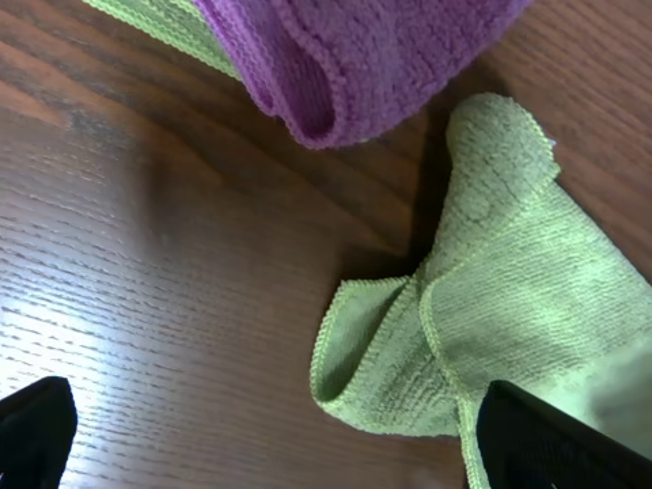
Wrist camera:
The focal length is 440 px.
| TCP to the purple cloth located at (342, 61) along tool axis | 4.7 centimeters |
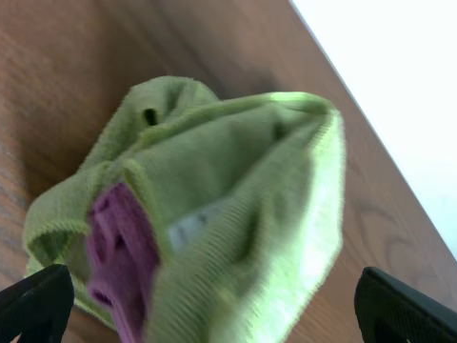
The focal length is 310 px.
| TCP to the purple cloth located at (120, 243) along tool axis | 4.0 centimeters |
